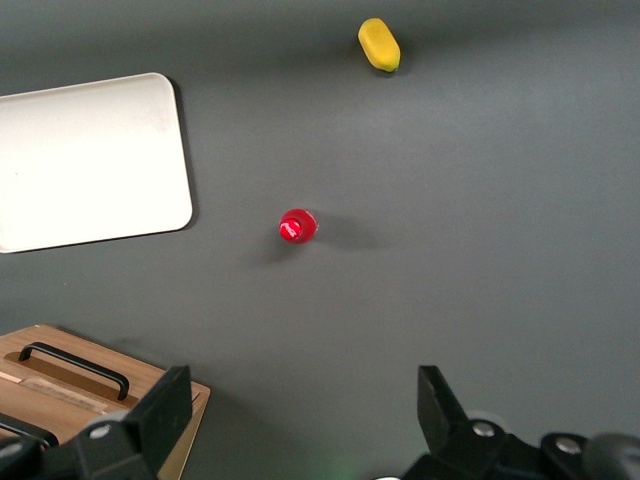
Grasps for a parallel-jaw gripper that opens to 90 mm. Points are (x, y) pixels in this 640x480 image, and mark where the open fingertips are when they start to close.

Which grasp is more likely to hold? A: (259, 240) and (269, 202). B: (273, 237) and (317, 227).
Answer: B

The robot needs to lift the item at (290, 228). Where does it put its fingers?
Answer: [[289, 206], [304, 246]]

